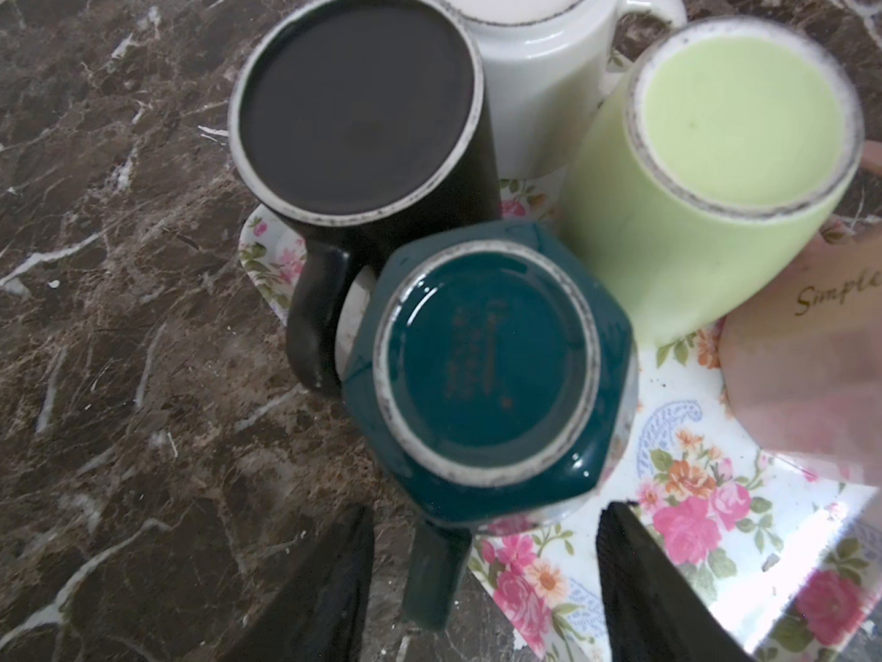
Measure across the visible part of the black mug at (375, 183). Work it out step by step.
Real size ≈ 6.6 cm
Edge pixels: (272, 212), (493, 150)
Size in pixels = √((493 − 272)² + (212 − 150)²) = 230 px
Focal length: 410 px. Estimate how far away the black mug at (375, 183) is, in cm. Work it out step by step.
Distance from the camera = focal length × real size / size in pixels = 410 × 6.6 / 230 = 11.8 cm
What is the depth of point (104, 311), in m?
0.225
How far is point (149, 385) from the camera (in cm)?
21.2
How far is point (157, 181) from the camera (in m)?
0.243
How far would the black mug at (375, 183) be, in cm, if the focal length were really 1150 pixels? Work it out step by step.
Distance from the camera = focal length × real size / size in pixels = 1150 × 6.6 / 230 = 33.0 cm
